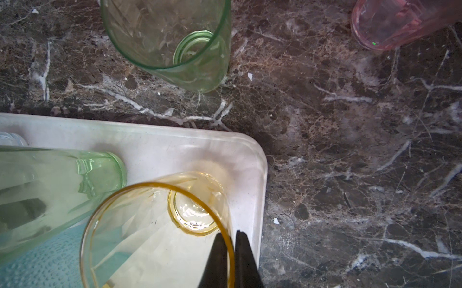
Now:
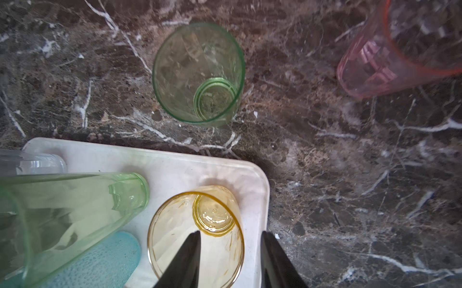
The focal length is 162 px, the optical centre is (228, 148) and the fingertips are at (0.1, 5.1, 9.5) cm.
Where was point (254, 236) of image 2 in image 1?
[250, 221]
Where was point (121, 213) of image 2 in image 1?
[89, 196]
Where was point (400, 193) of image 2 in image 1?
[424, 167]
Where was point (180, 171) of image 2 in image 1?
[161, 148]
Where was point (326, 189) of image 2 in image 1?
[334, 164]
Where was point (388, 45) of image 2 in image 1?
out of view
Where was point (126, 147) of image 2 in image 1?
[95, 120]
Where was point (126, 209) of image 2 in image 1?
[94, 193]
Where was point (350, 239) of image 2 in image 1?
[362, 223]
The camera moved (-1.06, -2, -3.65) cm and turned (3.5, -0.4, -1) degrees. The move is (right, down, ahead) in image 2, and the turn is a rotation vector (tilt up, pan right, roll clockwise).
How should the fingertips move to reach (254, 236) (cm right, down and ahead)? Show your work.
Same point in image 1: (250, 221)
Lens distortion: small
With the camera's turn undone = (250, 221) rotated by (-3.5, 0.4, 1) degrees = (250, 234)
Shift in x = 250 - 254 = -4 px, too small to triangulate
Estimated depth: about 21.7 cm
Right of the camera: about 3.5 cm
Down from the camera: about 11.1 cm
Offset = (right, down, depth) - fingertips = (3.5, 11.1, 21.7) - (0.1, 5.1, 9.5) = (3.4, 6.0, 12.2) cm
Between the fingers? no
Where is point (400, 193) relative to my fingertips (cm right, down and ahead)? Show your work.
Same point in image 1: (424, 167)
Lens distortion: small
With the camera's turn undone = (424, 167) rotated by (-3.5, 0.4, 1) degrees = (428, 181)
Shift in x = 428 - 400 = 28 px
Pixels from centre = 428 - 228 = 200 px
Depth = (focal length * move right - pixels from centre * move ahead) / shift = (162 * (-1.06) - 200 * (-3.65)) / 28 = (-171.72 - (-730)) / 28 = 558.28 / 28 = 19.9 cm
Right of the camera: about 21.2 cm
Down from the camera: about 5.2 cm
Offset = (right, down, depth) - fingertips = (21.2, 5.2, 19.9) - (0.1, 5.1, 9.5) = (21.1, 0.1, 10.4) cm
Between the fingers? no
